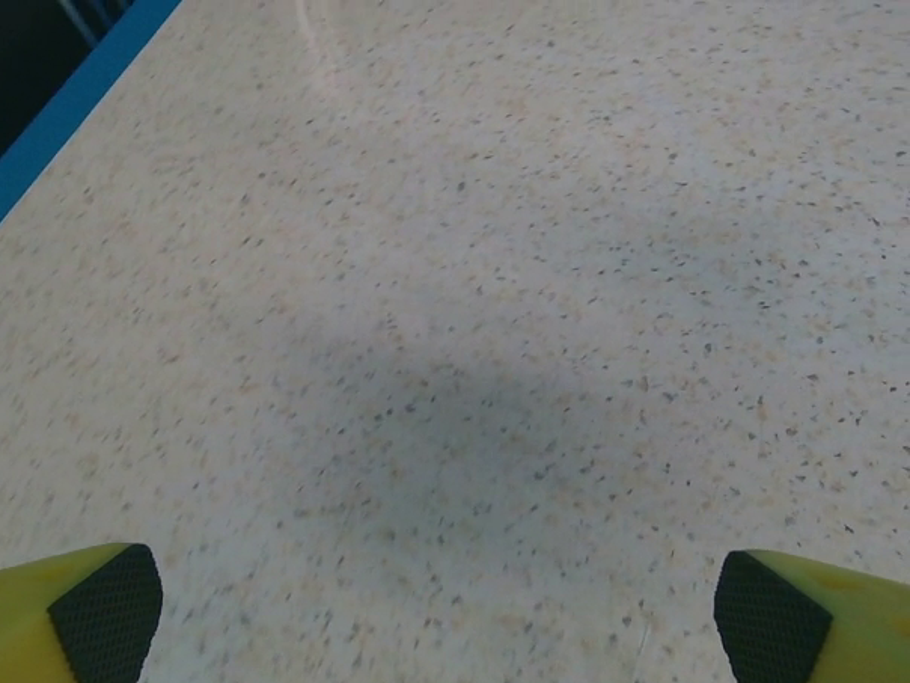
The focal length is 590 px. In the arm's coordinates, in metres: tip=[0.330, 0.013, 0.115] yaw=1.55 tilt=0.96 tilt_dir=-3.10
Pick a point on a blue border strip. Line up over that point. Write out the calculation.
Blue border strip: pixel (51, 127)
Going straight down, the gripper lands at: (467, 623)
Offset right in the picture: about -0.231 m
Offset up in the picture: about 0.259 m
Picture right, in the arm's axes = (cos(yaw), sin(yaw)) = (cos(1.55), sin(1.55)) = (0.021, 1.000)
Picture up, in the arm's axes = (-sin(yaw), cos(yaw)) = (-1.000, 0.021)
Move = offset right * picture right + offset up * picture up = -0.231 * (0.021, 1.000) + 0.259 * (-1.000, 0.021) = (-0.264, -0.226) m
New position = tip + move = (0.330, 0.013) + (-0.264, -0.226) = (0.066, -0.213) m
Distance to move = sqrt((-0.264)^2 + (-0.226)^2) = 0.348 m
Lined up already (within 0.02 m)? 0.348 >= 0.02, so no
